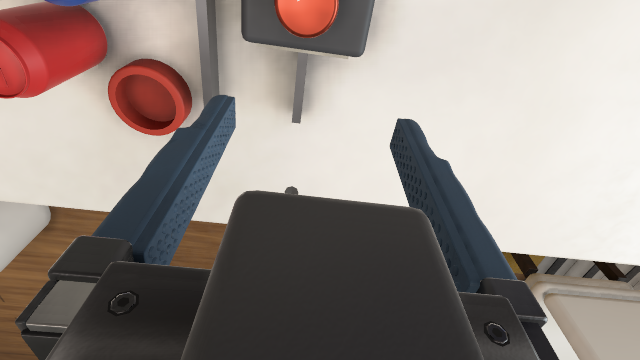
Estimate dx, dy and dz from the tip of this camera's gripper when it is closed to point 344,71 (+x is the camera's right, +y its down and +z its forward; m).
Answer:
(0.030, -0.095, 0.205)

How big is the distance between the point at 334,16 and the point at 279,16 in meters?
0.045

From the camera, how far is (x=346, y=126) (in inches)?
16.19

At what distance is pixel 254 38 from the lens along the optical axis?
0.999 ft

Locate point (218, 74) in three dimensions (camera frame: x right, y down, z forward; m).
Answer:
(-0.117, -0.122, 0.373)

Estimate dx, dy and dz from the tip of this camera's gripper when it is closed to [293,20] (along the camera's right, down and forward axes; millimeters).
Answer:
(-19, -101, 98)

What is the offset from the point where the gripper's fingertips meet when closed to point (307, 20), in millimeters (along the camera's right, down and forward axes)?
(-8, -101, 98)

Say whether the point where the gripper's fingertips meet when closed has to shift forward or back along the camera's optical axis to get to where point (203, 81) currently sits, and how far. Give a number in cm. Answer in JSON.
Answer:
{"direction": "forward", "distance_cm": 18.2}

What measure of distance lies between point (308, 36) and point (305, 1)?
26mm

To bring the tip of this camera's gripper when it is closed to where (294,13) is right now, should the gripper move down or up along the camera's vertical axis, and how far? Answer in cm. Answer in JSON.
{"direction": "up", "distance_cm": 10.5}

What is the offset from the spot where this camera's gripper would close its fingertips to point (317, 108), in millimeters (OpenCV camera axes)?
(-1, -58, 231)

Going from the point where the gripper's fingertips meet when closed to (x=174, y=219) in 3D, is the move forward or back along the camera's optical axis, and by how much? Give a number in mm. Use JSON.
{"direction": "back", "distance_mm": 73}

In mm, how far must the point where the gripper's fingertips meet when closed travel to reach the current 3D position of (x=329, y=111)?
240

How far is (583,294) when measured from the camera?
3.206 ft

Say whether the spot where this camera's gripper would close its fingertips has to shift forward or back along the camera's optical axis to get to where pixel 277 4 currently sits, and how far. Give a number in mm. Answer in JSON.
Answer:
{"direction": "forward", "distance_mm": 91}

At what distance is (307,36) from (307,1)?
0.085 ft

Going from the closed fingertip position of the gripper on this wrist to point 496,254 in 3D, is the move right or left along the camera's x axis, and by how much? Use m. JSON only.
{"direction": "right", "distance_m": 0.052}

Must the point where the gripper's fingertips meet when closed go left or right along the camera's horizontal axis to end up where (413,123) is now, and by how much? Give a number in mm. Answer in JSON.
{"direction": "right", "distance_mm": 48}

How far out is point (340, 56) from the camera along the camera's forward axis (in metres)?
0.318

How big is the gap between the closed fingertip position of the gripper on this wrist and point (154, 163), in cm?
8.4
